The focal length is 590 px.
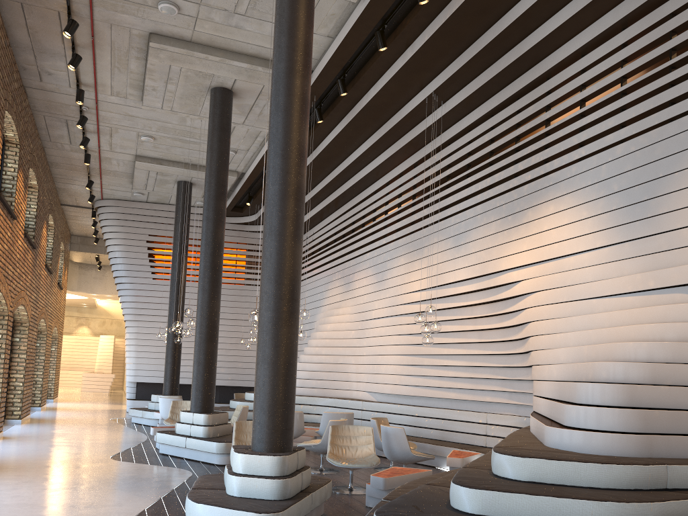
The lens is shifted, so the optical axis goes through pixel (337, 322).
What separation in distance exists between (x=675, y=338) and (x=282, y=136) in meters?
3.85

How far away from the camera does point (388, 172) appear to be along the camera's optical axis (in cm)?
1168

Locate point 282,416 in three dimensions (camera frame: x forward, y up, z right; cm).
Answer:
(519, -83, -48)

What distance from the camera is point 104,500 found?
6159 millimetres

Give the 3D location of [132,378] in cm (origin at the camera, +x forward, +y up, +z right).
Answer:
(1740, -166, -602)

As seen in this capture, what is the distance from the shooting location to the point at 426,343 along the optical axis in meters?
8.37

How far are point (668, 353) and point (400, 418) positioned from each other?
615 cm

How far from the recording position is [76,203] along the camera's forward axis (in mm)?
17803

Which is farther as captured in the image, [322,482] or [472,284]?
[472,284]

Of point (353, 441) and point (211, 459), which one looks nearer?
point (353, 441)

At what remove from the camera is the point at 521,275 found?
24.8 ft

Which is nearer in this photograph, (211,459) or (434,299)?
(211,459)

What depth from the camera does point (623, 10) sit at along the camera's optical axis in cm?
614

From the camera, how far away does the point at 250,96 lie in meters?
10.00

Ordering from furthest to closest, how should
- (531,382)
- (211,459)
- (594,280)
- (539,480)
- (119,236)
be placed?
(119,236) > (211,459) > (531,382) > (594,280) > (539,480)

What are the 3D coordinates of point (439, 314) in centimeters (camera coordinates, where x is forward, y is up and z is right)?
(967, 13, 166)

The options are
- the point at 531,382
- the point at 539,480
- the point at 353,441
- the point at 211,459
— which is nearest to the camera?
the point at 539,480

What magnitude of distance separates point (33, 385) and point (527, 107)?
1482 cm

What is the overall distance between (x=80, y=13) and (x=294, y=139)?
481 centimetres

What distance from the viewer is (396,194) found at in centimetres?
1138

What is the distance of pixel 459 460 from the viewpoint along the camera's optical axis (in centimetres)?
788

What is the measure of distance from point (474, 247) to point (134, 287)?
38.8 feet

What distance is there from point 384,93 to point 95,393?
22.7 meters
